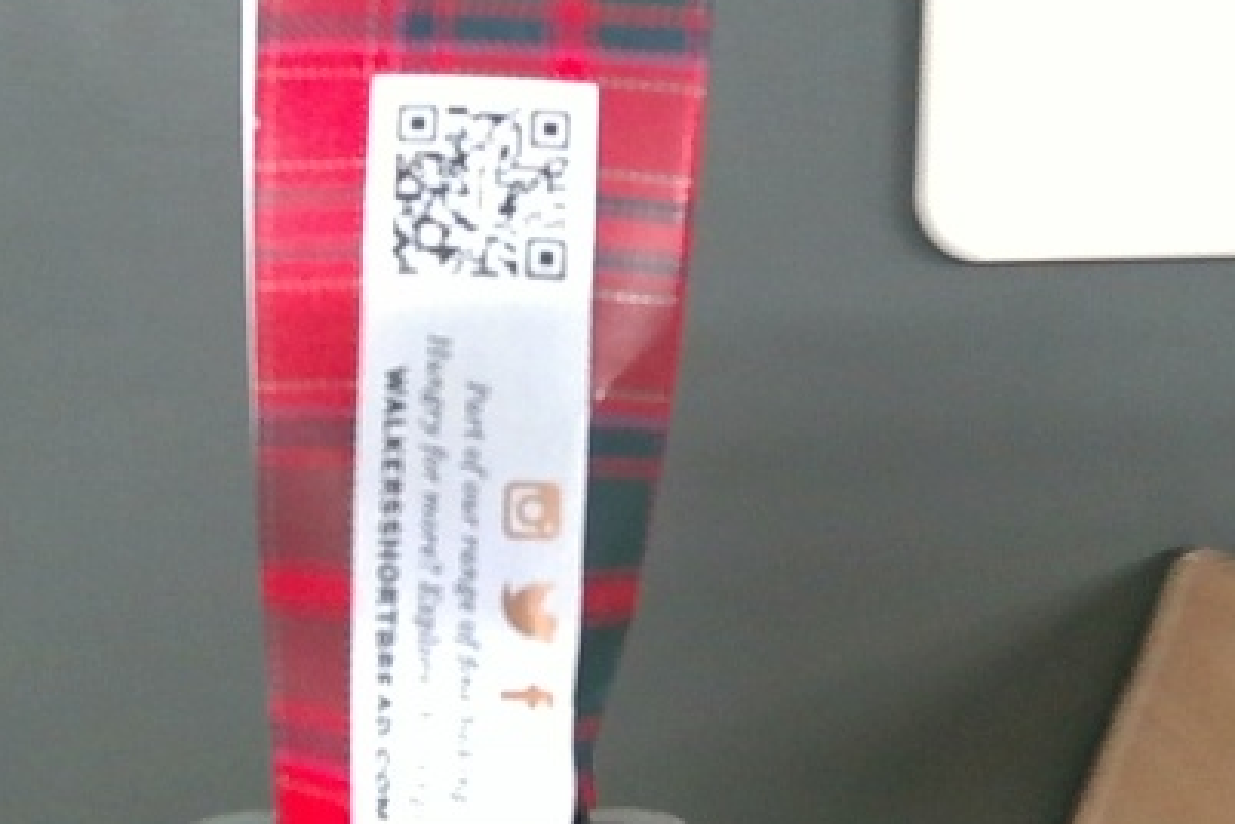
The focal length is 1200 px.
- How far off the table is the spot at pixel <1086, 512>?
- 0.0 centimetres
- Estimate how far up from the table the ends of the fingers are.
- 43.6 centimetres
